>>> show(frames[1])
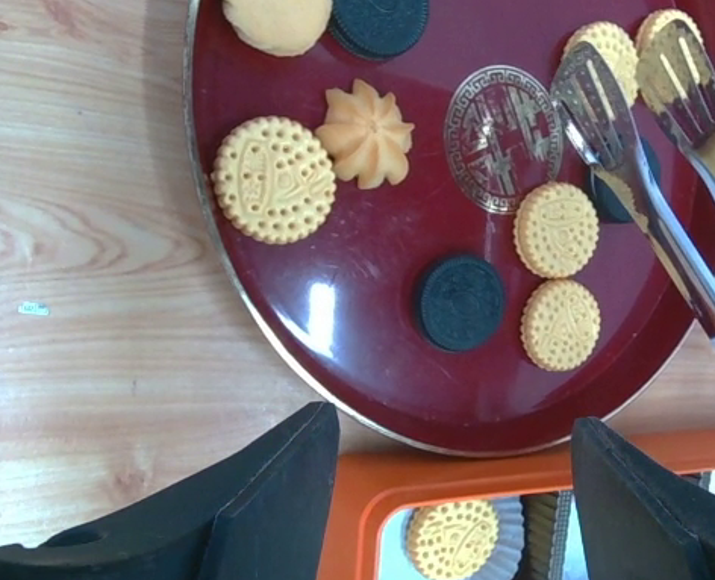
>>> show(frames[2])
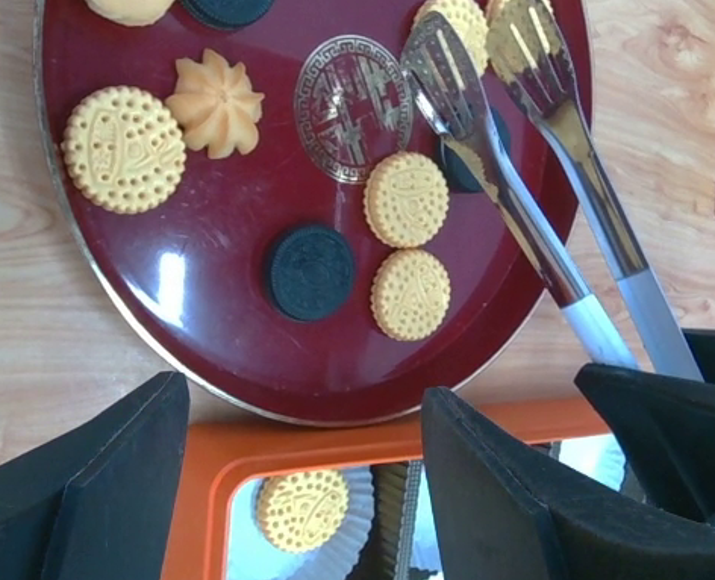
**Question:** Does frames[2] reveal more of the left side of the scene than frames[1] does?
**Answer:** No.

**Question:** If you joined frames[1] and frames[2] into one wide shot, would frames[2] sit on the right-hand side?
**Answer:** Yes.

